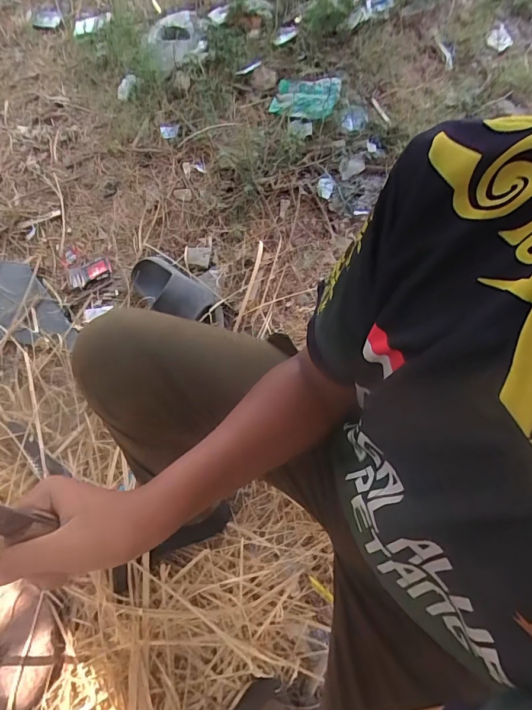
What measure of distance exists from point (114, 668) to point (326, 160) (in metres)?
1.092

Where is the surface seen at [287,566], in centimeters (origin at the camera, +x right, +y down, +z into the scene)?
(3.6, 36.5, 73.1)

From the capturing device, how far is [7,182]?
3.566 ft

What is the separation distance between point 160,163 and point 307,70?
438 millimetres

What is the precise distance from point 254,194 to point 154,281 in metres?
0.309

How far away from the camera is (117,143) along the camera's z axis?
109.5cm

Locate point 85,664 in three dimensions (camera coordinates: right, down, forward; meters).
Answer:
(-0.297, 0.510, 0.700)

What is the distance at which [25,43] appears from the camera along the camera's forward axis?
1.232m

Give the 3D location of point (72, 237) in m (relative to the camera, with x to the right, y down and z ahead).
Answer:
(-0.476, -0.290, 1.046)

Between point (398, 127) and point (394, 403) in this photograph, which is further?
point (398, 127)

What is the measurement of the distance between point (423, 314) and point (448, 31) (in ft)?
3.934

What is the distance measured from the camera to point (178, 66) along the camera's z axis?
3.657ft

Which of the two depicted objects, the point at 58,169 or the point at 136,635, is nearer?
the point at 136,635

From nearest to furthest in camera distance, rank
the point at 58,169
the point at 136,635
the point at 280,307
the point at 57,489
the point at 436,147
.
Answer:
the point at 436,147
the point at 57,489
the point at 136,635
the point at 280,307
the point at 58,169

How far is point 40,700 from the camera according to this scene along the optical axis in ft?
2.231

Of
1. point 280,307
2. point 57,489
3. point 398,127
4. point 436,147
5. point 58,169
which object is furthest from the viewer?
point 58,169

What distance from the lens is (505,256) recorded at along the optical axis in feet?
0.718

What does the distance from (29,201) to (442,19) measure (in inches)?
45.11

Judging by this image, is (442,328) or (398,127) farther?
(398,127)

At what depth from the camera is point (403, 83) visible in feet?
3.462

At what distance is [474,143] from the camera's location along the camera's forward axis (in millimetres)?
228

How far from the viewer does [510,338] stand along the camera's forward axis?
0.203 m

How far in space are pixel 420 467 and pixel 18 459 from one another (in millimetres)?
847
